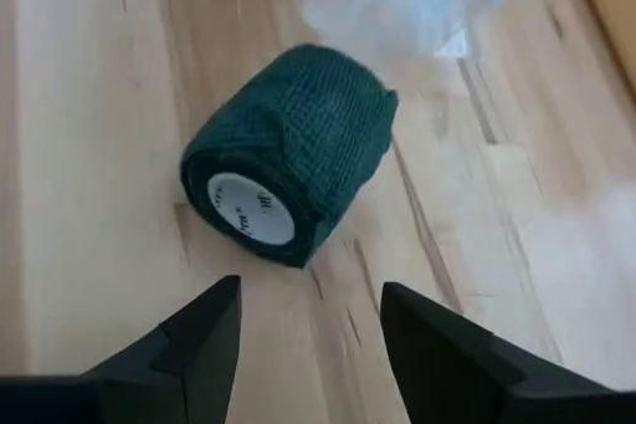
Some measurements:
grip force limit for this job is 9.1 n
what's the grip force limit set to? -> 9.1 n
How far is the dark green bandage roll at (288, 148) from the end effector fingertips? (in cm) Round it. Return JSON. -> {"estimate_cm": 4}
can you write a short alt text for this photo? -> a dark green roll of wrap lies on a light wooden surface in front of a black gripper.
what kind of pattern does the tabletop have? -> it has a pale wood grain with darker brown streaks.
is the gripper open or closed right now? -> it's open, with a clear gap between the two black fingers.
